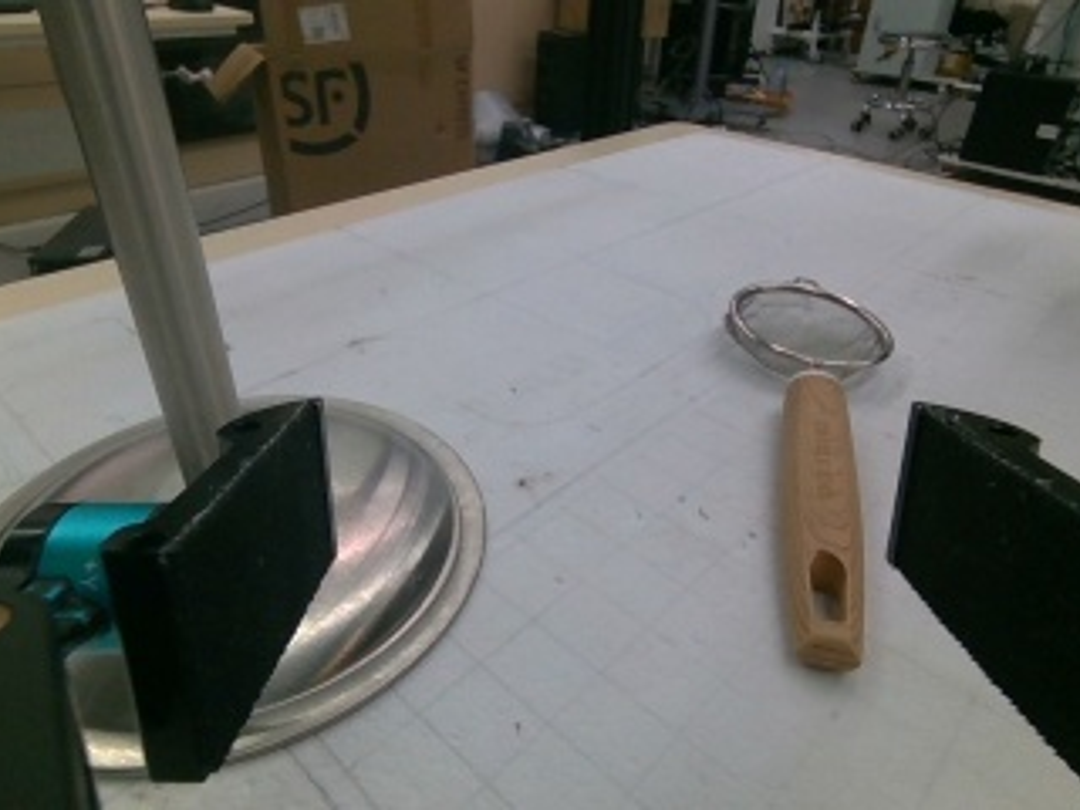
**Question:** If the camera's axes are x right, y down, z forward, what are the coordinates of the wooden handle relative to the camera, in centimeters?
**Answer:** [8.1, 3.5, 21.1]

